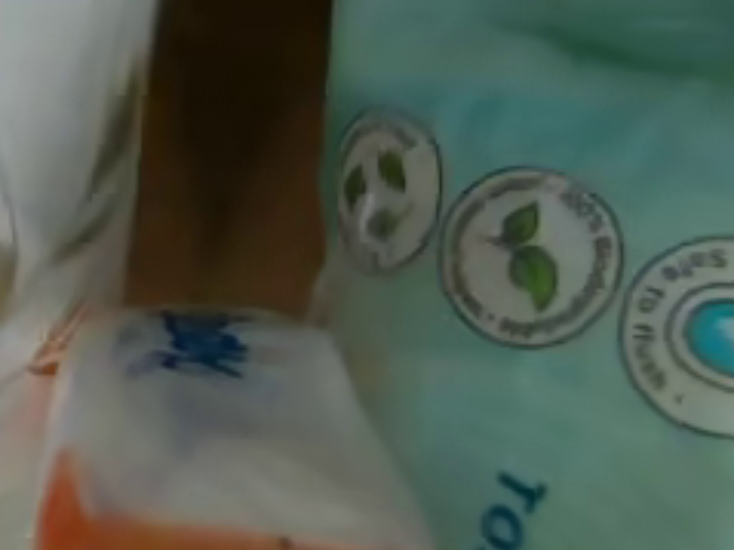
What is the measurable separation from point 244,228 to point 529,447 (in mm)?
46

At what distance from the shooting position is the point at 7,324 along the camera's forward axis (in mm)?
111

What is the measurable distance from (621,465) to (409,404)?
2.0 centimetres

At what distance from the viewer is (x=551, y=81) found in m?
0.097

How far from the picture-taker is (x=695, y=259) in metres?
0.095

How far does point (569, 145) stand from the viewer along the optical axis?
96 mm

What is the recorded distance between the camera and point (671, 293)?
0.096m

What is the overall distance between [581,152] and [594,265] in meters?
0.010

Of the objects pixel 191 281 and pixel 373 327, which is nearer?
pixel 373 327

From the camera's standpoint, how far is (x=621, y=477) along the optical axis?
0.326 feet

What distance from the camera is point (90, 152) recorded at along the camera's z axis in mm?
111

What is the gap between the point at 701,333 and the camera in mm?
96

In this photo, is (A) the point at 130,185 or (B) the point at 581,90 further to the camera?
(A) the point at 130,185

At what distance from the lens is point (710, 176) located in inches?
3.74

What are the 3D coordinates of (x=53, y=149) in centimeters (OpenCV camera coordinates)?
(-3.5, -1.4, 10.8)

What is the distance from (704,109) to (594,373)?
0.026m

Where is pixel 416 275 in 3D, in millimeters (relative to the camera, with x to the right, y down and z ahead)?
(4, 0, 98)

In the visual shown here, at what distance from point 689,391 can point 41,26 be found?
7.4 centimetres

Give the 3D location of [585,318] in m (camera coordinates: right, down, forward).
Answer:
(0.019, 0.004, 0.097)

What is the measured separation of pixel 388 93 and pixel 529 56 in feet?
0.044

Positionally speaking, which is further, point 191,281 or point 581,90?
point 191,281
